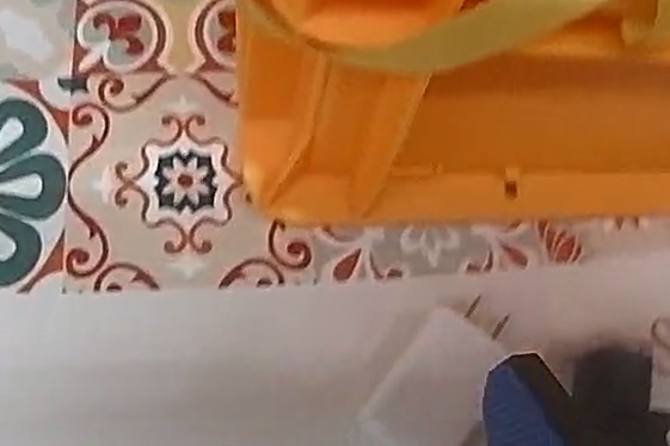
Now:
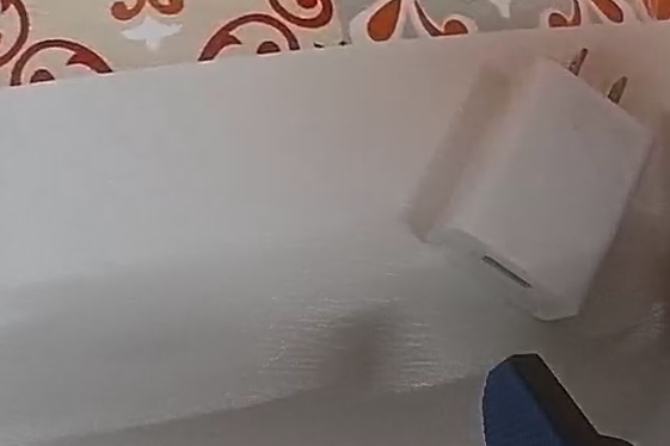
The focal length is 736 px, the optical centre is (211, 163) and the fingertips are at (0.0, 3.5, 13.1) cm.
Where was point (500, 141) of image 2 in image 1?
[401, 367]
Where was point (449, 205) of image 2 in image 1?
[368, 403]
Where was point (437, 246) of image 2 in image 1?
[362, 424]
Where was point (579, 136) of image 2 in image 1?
[457, 362]
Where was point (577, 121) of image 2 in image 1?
[457, 355]
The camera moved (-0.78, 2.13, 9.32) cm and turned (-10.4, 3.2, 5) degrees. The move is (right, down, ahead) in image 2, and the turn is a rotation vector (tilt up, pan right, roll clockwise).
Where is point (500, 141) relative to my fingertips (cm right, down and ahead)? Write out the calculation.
In image 1: (401, 367)
Lens distortion: noticeable, but triangulation still works here
Without the rotation = (401, 367) rotated by (10.4, -3.2, -5) degrees = (363, 212)
Parallax in x = 363 − 500 = -137 px
Pixels from centre = 363 − 211 = 152 px
Depth = (focal length × move right − pixels from centre × move ahead) / parallax = (736 × (-0.78) − 152 × 9.32) / (-137) = (-574.08 − 1416.64) / (-137) = -1990.72 / (-137) = 14.5 cm
Right of the camera ≈ 6.0 cm
Down from the camera ≈ -0.5 cm
From the fingertips = (right, down, depth) − fingertips = (6.0, -0.5, 14.5) − (0.0, 3.5, 13.1) = (6.0, -4.0, 1.4) cm
Between the fingers? no
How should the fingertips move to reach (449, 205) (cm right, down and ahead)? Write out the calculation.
In image 1: (368, 403)
Lens distortion: noticeable, but triangulation still works here
Without the rotation = (368, 403) rotated by (10.4, -3.2, -5) degrees = (334, 248)
Parallax in x = 334 − 449 = -115 px
Pixels from centre = 334 − 211 = 123 px
Depth = (focal length × move right − pixels from centre × move ahead) / parallax = (736 × (-0.78) − 123 × 9.32) / (-115) = (-574.08 − 1146.36) / (-115) = -1720.44 / (-115) = 15.0 cm
Right of the camera ≈ 5.0 cm
Down from the camera ≈ 0.9 cm
From the fingertips = (right, down, depth) − fingertips = (5.0, 0.9, 15.0) − (0.0, 3.5, 13.1) = (5.0, -2.6, 1.9) cm
Between the fingers? no
